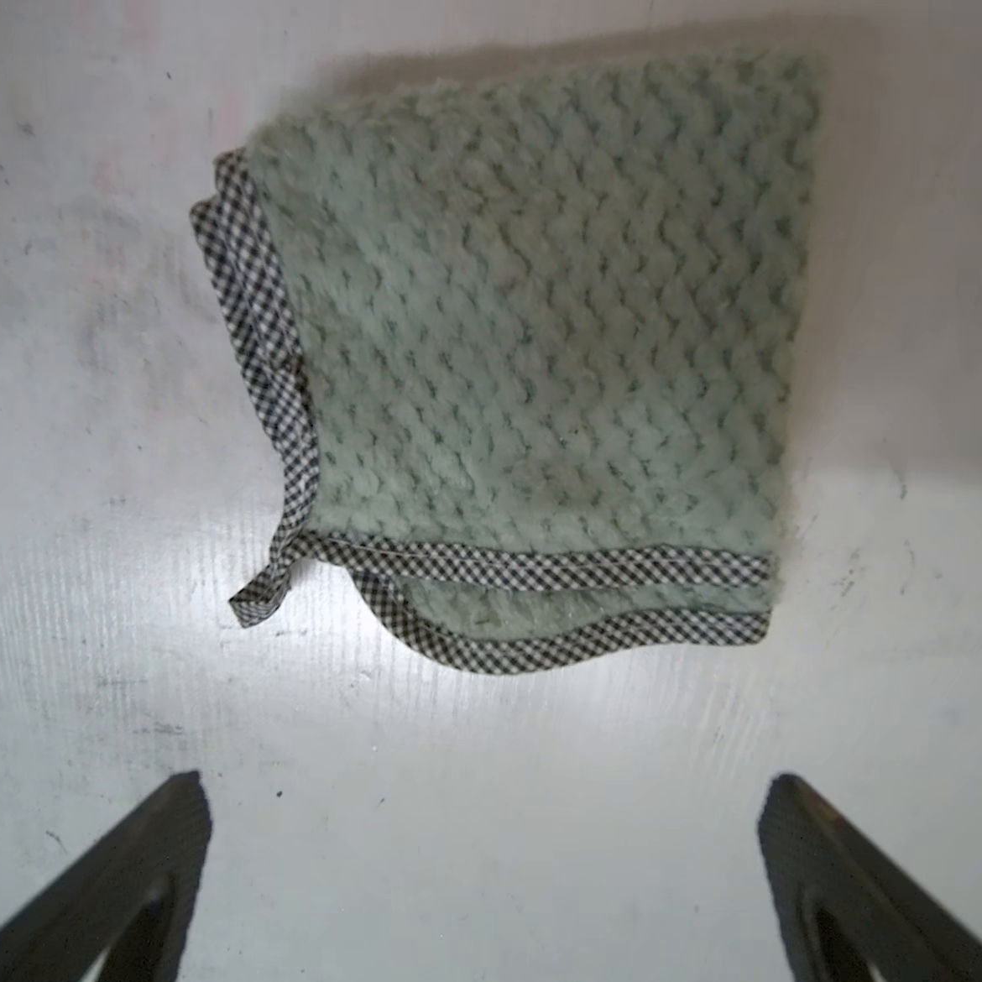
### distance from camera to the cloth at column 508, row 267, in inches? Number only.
5

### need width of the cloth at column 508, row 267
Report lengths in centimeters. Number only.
13

